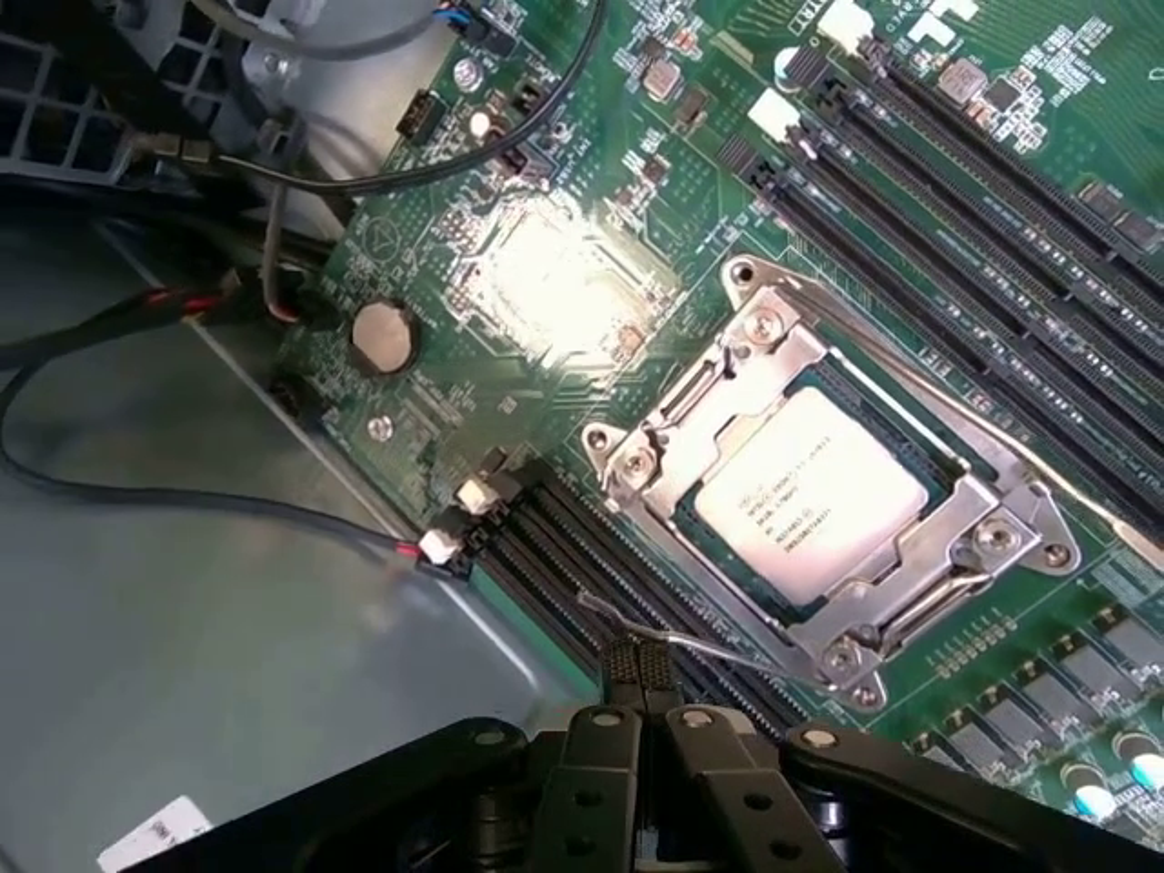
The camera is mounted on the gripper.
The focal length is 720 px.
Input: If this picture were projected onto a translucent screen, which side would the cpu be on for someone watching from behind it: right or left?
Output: left
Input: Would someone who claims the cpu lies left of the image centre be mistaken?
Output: yes
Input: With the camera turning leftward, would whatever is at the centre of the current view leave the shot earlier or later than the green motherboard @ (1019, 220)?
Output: later
